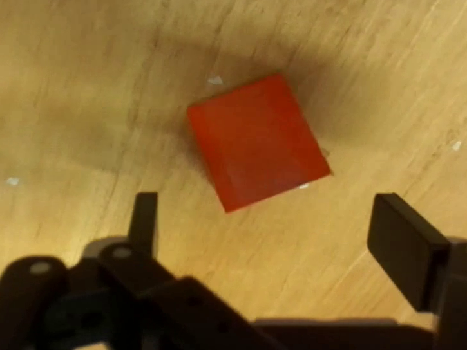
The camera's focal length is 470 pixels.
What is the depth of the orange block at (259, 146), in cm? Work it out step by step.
Actual span ≈ 4.4 cm
Edges: (237, 88), (278, 193)
Span in pixels = √((278 - 237)² + (193 - 88)²) = 113 px
Distance = focal length × actual span / span in pixels = 470 × 4.4 / 113 = 18.3 cm
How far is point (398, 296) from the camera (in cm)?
29.9
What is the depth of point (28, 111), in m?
0.173
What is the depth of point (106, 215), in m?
0.210
